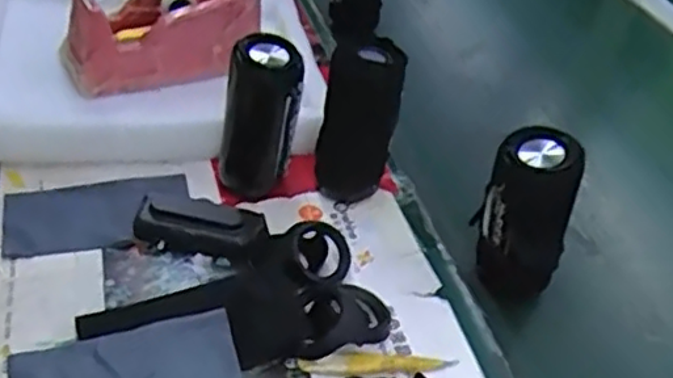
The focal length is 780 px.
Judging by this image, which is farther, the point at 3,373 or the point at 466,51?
the point at 466,51

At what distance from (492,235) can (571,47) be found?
30.18 inches

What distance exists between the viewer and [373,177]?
28.72 inches

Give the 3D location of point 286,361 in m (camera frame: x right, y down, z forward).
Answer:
(-0.037, 0.128, 0.573)

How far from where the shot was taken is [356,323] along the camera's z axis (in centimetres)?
58.1

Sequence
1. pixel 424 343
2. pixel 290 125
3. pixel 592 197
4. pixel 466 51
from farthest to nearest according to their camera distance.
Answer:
pixel 466 51, pixel 592 197, pixel 290 125, pixel 424 343

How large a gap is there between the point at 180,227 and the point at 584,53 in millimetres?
872

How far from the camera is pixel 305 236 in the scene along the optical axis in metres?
0.654

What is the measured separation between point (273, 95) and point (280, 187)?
11.2 centimetres

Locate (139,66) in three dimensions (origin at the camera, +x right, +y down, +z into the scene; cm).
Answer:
(-20.4, -12.7, 80.4)

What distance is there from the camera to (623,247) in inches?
30.38

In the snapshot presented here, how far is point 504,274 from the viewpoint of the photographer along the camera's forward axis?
653mm

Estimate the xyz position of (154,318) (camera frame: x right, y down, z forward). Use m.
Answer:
(-0.139, 0.099, 0.587)

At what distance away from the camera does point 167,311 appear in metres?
0.591

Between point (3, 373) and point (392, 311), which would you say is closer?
point (3, 373)

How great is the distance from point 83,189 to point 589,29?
3.118 ft

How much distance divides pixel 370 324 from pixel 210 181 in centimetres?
22.3

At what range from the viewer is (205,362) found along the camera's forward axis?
22.42 inches

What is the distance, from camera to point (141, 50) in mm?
788

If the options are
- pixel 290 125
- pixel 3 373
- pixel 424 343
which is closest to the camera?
pixel 3 373

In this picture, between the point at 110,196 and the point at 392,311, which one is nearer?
the point at 392,311

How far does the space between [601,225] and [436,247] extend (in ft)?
0.647

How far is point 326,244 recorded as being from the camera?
0.657 metres
